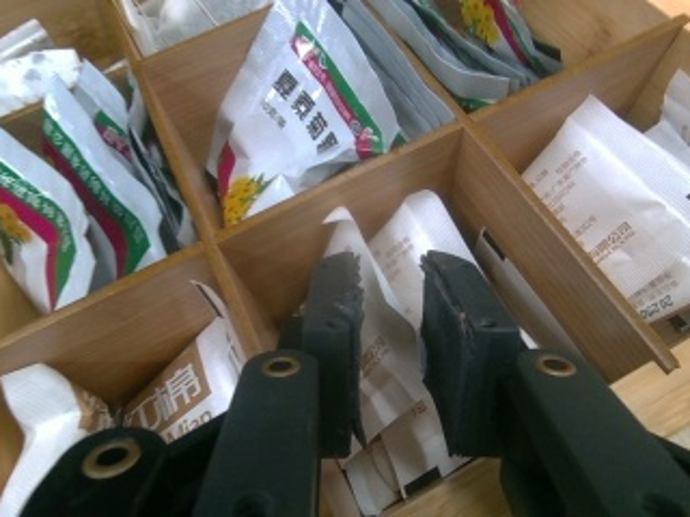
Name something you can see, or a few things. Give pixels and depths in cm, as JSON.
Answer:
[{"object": "white printed sachet", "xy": [408, 229], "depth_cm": 13.2}]

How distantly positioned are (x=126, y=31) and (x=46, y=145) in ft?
0.15

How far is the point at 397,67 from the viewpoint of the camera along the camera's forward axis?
129mm

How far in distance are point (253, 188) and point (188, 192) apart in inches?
1.11

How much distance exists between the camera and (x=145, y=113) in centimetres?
13.3

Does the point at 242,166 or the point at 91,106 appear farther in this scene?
the point at 242,166

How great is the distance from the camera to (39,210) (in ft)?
0.42

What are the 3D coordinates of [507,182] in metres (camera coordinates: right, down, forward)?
(0.039, -0.018, 0.113)

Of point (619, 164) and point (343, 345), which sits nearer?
point (343, 345)

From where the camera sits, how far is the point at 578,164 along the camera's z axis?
13.3 cm

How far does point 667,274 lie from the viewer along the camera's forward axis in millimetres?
125

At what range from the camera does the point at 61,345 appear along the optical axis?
0.11 meters

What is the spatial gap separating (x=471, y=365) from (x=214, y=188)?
12.5 cm

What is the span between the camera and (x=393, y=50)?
0.13 m

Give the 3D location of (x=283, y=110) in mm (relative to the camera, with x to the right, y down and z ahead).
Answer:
(-19, -46, 147)

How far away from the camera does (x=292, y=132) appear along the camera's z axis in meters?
0.15

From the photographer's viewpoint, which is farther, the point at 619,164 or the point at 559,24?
the point at 559,24

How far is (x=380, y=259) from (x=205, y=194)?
57 mm
